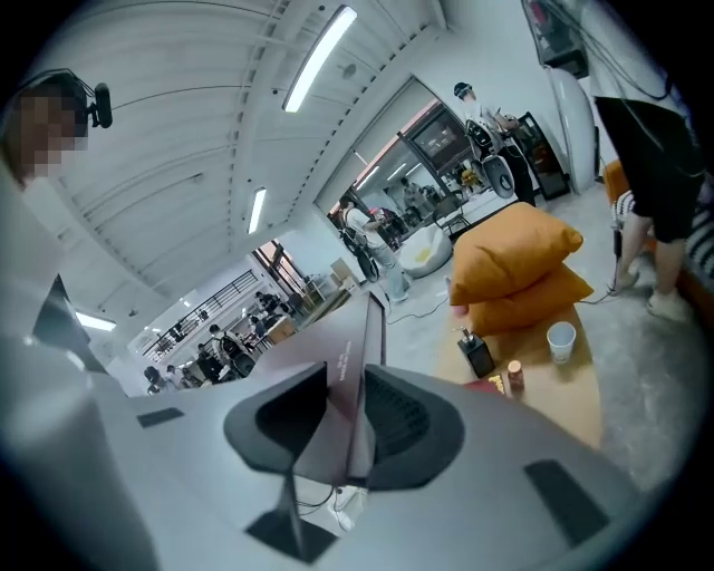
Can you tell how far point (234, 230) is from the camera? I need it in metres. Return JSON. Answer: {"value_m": 3.060}
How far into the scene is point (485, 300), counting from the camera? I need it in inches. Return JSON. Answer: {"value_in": 16.2}
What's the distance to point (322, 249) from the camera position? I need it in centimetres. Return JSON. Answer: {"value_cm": 460.9}
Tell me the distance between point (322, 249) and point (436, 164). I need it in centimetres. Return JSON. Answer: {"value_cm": 335.6}
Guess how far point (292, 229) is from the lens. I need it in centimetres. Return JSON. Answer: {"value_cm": 471.9}
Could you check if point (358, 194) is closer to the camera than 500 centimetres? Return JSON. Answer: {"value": true}
